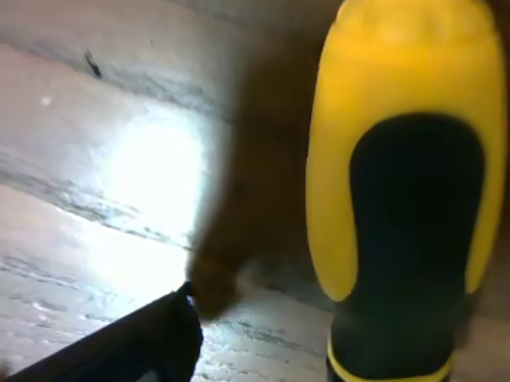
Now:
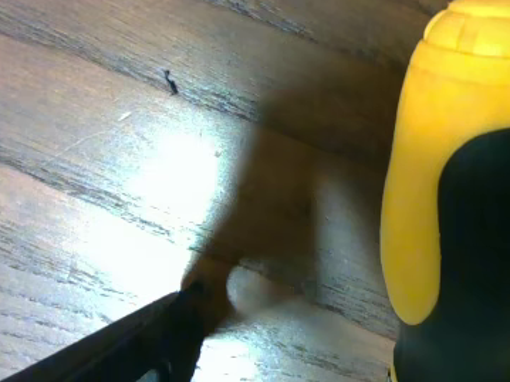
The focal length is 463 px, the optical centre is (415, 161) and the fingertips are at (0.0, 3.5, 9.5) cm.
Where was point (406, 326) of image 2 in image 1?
[336, 303]
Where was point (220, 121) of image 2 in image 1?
[148, 104]
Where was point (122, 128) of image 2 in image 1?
[45, 113]
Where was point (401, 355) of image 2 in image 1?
[334, 330]
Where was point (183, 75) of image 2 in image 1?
[105, 58]
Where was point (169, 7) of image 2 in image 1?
out of view
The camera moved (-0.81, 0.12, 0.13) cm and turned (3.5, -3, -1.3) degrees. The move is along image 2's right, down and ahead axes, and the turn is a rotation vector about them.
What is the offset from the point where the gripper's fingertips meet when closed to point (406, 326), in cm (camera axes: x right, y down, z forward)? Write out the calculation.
Same point in image 1: (336, 303)
Lens distortion: small
Corrected for the turn = (336, 303) rotated by (-3.5, 3, 1.3) degrees = (356, 332)
Shift in x = 356 − 406 = -50 px
Pixels from centre = 356 − 415 = -59 px
Depth = (focal length × move right − pixels from centre × move ahead) ÷ shift = (463 × (-0.81) − (-59) × 0.13) ÷ (-50) = (-375.03 − (-7.67)) ÷ (-50) = -367.36 ÷ (-50) = 7.3 cm
Right of the camera = (x − centre x) × depth ÷ focal length = (406 − 415) × 7.3 ÷ 463 = -0.1 cm
Down from the camera = (y − centre y) × depth ÷ focal length = (326 − 161) × 7.3 ÷ 463 = 2.6 cm
From the fingertips = (right, down, depth) − fingertips = (-0.1, 2.6, 7.3) − (0.0, 3.5, 9.5) = (-0.1, -0.9, -2.2) cm
Between the fingers? maybe
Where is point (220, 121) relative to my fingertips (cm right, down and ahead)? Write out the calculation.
Same point in image 1: (148, 104)
Lens distortion: small
Corrected for the turn = (148, 104) rotated by (-3.5, 3, 1.3) degrees = (182, 128)
Shift in x = 182 − 220 = -38 px
Pixels from centre = 182 − 415 = -233 px
Depth = (focal length × move right − pixels from centre × move ahead) ÷ shift = (463 × (-0.81) − (-233) × 0.13) ÷ (-38) = (-375.03 − (-30.29)) ÷ (-38) = -344.74 ÷ (-38) = 9.1 cm
Right of the camera = (x − centre x) × depth ÷ focal length = (220 − 415) × 9.1 ÷ 463 = -3.8 cm
Down from the camera = (y − centre y) × depth ÷ focal length = (121 − 161) × 9.1 ÷ 463 = -0.8 cm
From the fingertips = (right, down, depth) − fingertips = (-3.8, -0.8, 9.1) − (0.0, 3.5, 9.5) = (-3.8, -4.3, -0.4) cm
Between the fingers? no
